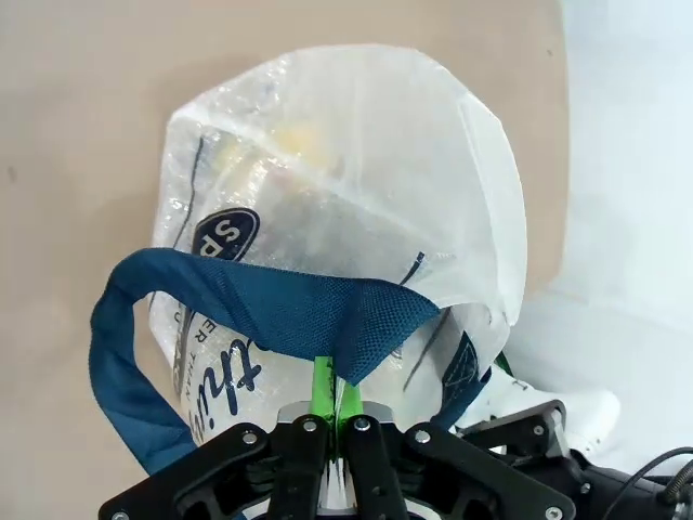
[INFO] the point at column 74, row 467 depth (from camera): 304 millimeters
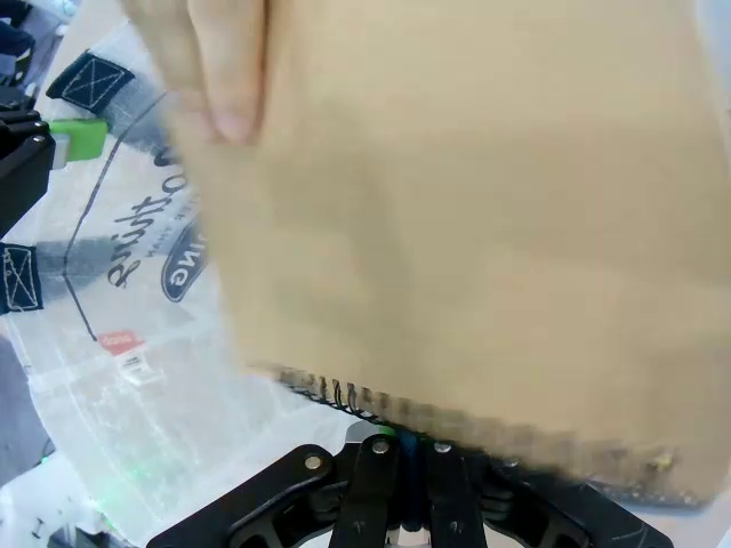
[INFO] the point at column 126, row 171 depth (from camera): 216 millimeters
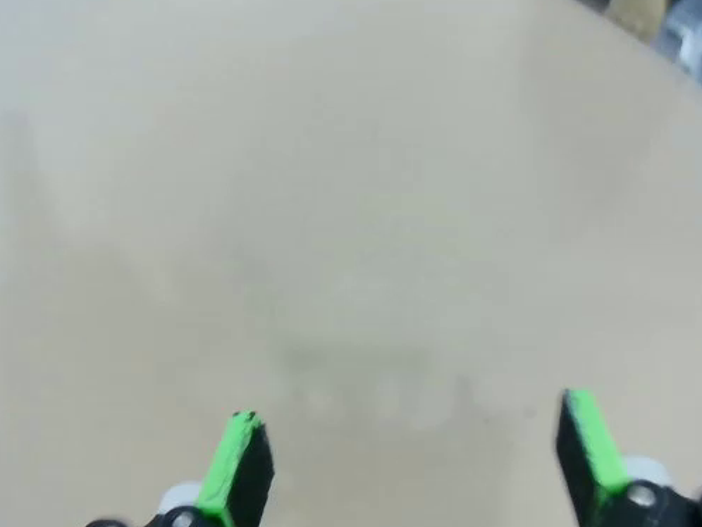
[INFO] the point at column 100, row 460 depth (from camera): 263 millimeters
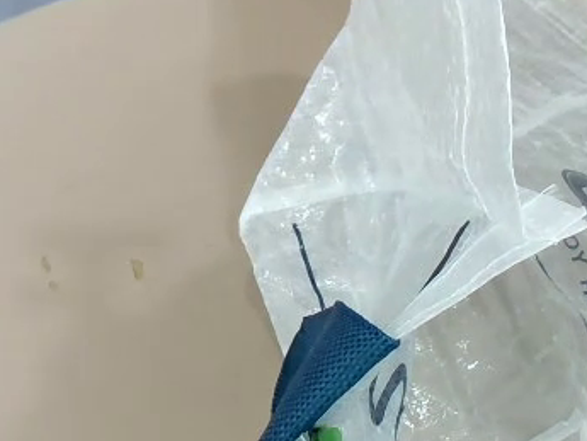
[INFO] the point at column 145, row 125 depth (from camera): 384 millimeters
